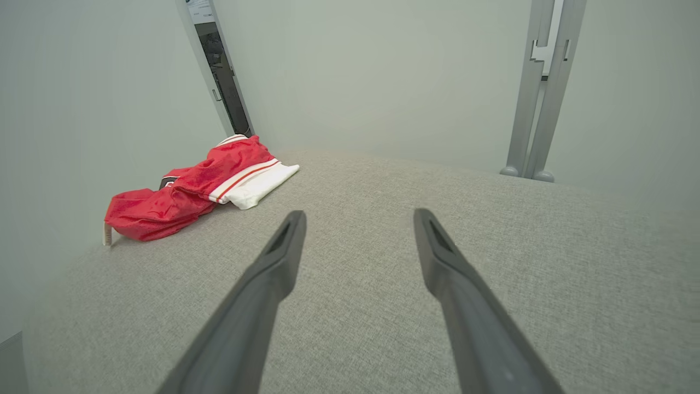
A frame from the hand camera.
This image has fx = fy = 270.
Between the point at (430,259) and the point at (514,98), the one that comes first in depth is the point at (430,259).
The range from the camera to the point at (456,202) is 31.2 centimetres.
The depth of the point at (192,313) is 24.0 centimetres.
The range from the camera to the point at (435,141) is 70.6 centimetres.
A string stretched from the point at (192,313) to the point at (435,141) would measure 64.2 centimetres.
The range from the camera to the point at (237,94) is 109.4 centimetres.
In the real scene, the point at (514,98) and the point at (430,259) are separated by 61.2 centimetres, point to point.
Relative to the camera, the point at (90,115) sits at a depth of 62.0 centimetres.
